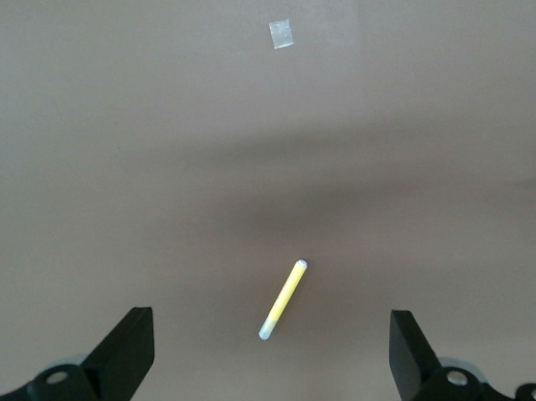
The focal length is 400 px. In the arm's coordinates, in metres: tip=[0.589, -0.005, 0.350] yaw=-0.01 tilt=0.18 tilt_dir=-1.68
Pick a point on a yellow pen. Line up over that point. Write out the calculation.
Yellow pen: pixel (281, 299)
Spot straight below the gripper: (294, 141)
Offset right in the picture ≈ -0.022 m
Offset up in the picture ≈ -0.219 m
Picture right, in the arm's axes = (cos(yaw), sin(yaw)) = (cos(-0.01), sin(-0.01)) = (1.000, -0.010)
Picture up, in the arm's axes = (-sin(yaw), cos(yaw)) = (0.010, 1.000)
Move = offset right × picture right + offset up × picture up = -0.022 × (1.000, -0.010) + (-0.219) × (0.010, 1.000) = (-0.024, -0.219) m
Target = tip + move = (0.589, -0.005) + (-0.024, -0.219) = (0.565, -0.224) m
Length of the move = √((-0.024)² + (-0.219)²) = 0.220 m
Lined up to begin with (within 0.02 m)? 0.220 ≥ 0.02, so no
